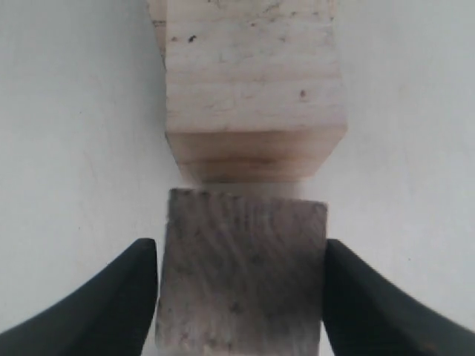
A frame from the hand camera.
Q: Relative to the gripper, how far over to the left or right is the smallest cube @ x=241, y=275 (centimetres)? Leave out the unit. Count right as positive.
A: 0.2
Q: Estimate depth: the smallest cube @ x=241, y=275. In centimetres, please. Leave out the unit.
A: 10.3
